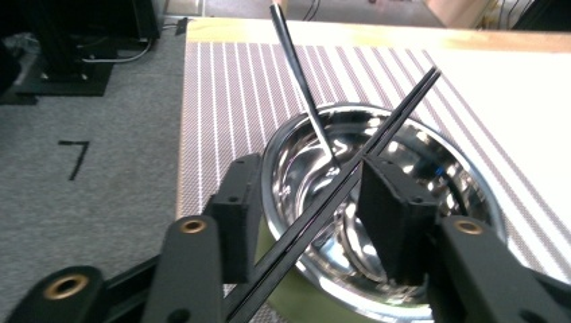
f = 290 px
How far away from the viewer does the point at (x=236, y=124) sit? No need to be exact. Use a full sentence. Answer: The depth of the point at (x=236, y=124) is 10 in.
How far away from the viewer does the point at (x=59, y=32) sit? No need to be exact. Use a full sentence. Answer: The depth of the point at (x=59, y=32) is 42 in.
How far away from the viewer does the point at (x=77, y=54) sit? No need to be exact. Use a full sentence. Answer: The depth of the point at (x=77, y=54) is 47 in.
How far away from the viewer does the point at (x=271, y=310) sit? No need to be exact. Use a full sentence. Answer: The depth of the point at (x=271, y=310) is 7 in.
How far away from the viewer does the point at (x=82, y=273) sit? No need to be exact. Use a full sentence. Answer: The depth of the point at (x=82, y=273) is 2 in.
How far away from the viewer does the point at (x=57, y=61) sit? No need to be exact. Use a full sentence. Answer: The depth of the point at (x=57, y=61) is 45 in.
